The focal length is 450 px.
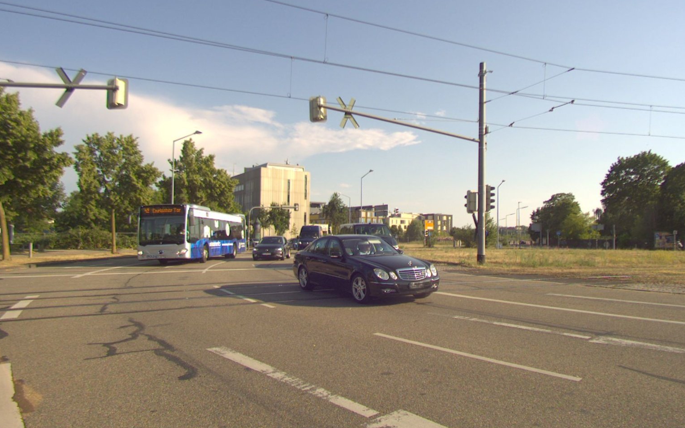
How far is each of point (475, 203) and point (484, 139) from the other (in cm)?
275

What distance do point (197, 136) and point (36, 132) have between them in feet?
50.0

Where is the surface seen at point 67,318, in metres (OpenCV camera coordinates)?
(-4.99, 1.86, 8.32)

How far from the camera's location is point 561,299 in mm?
10194

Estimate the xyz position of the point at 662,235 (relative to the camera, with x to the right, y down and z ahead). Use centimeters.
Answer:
(5415, 351, 7384)

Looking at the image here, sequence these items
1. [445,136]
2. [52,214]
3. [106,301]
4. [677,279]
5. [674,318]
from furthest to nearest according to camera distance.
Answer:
[52,214], [445,136], [677,279], [106,301], [674,318]

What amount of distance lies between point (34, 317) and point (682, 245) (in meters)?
80.5

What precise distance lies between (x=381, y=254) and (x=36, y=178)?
23291 mm

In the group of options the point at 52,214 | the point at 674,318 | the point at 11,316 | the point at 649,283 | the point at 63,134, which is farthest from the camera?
the point at 52,214

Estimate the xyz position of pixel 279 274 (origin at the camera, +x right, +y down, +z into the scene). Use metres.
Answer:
(-2.46, 2.33, 17.83)

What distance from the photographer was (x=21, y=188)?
2684cm

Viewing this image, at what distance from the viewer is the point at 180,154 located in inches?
1695

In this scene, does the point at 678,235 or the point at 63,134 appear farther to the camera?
the point at 678,235

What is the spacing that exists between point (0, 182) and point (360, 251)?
2052 cm

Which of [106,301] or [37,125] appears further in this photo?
[37,125]

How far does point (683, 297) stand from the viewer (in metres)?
10.2

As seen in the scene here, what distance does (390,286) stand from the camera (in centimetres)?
953

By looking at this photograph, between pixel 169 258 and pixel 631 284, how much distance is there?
63.7 feet

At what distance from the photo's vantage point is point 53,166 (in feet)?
79.1

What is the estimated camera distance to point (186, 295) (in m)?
11.8

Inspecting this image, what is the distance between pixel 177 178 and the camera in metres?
41.5

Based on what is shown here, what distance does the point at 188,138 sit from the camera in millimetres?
38734

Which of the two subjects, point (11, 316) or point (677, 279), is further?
point (677, 279)
